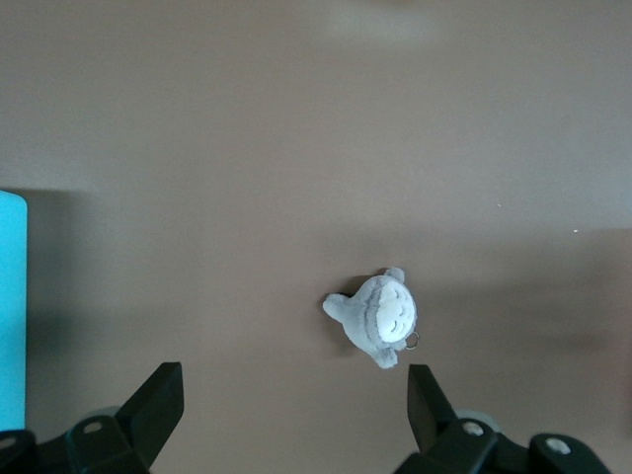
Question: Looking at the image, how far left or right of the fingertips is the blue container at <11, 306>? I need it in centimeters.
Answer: 27.0 centimeters left

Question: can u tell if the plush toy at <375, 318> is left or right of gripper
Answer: right

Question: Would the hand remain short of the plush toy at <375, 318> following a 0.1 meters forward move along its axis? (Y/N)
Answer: Y

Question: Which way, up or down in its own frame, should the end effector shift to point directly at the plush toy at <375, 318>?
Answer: down

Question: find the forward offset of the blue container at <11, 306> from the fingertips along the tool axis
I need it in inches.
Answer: 7.1 inches

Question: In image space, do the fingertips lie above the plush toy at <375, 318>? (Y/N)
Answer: N

